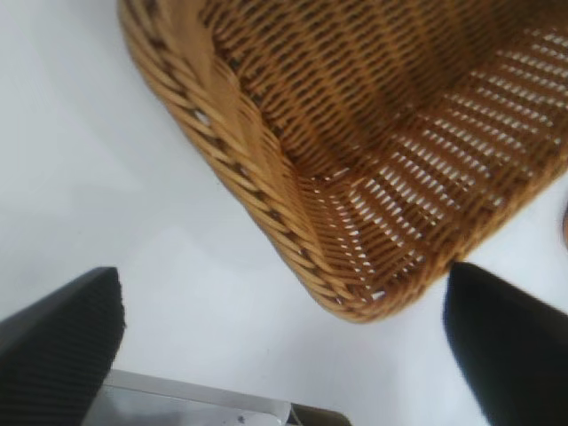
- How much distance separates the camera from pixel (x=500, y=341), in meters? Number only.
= 0.098
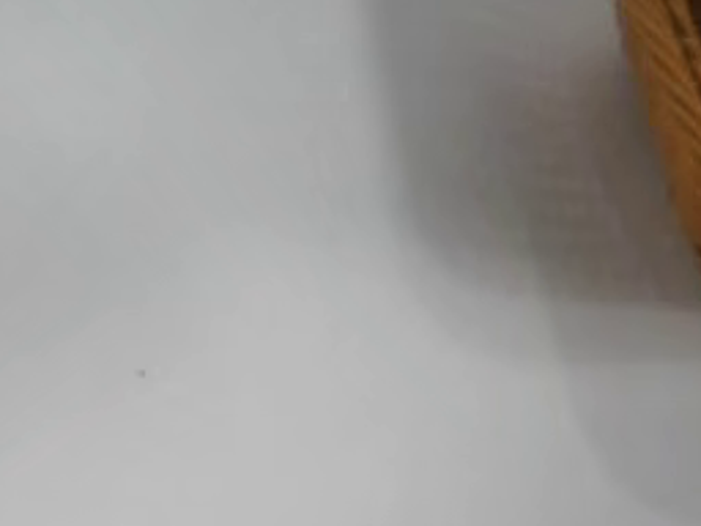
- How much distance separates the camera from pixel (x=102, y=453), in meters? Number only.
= 0.408
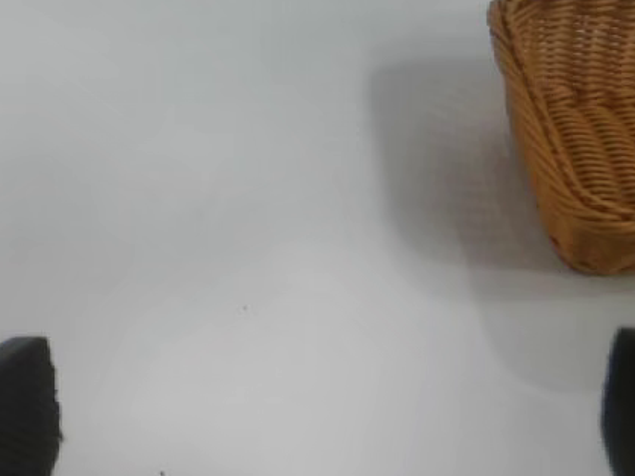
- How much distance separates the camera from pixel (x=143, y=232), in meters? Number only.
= 0.457
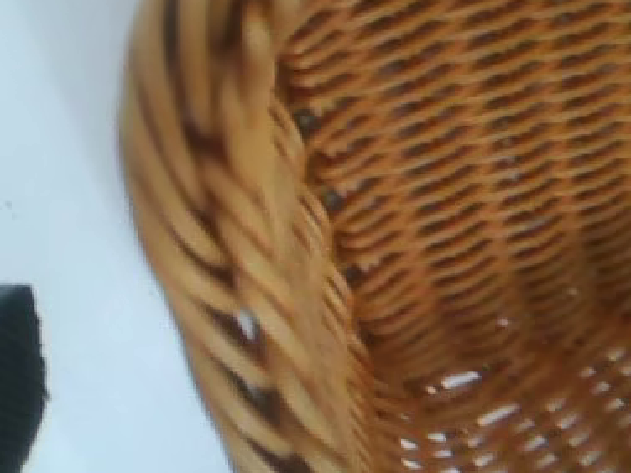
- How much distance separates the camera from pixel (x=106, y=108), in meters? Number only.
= 0.188
